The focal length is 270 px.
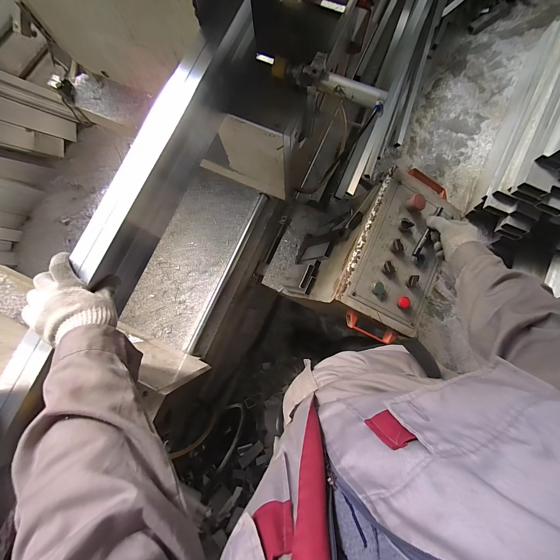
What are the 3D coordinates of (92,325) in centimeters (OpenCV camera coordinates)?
(-26.6, 6.4, 38.2)

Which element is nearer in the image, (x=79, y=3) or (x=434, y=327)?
(x=79, y=3)

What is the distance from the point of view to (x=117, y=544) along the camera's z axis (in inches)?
8.88

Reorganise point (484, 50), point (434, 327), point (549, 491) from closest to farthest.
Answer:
point (549, 491), point (434, 327), point (484, 50)

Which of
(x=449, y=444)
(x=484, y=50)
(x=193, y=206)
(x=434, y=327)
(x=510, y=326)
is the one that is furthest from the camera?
(x=484, y=50)

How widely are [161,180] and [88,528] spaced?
1.581ft

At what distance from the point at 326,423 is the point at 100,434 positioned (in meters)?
0.240

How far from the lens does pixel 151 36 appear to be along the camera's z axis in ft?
1.907

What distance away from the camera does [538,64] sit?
150.1 cm

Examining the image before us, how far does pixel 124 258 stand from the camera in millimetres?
481

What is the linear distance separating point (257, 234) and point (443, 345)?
41.50 inches

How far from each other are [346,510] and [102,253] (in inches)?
18.46

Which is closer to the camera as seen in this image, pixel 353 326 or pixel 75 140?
pixel 353 326

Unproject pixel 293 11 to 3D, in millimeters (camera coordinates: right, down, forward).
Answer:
(37, -723, 727)

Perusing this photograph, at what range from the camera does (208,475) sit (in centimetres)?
107.4

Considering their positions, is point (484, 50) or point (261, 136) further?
point (484, 50)

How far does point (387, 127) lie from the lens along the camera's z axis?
4.871ft

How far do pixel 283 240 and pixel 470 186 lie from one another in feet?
4.070

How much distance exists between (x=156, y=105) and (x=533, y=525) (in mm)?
654

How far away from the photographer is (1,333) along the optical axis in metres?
0.568

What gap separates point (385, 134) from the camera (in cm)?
151.2

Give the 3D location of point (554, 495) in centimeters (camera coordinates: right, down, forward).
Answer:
(16.1, 12.6, 15.8)

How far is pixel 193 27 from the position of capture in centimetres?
50.5
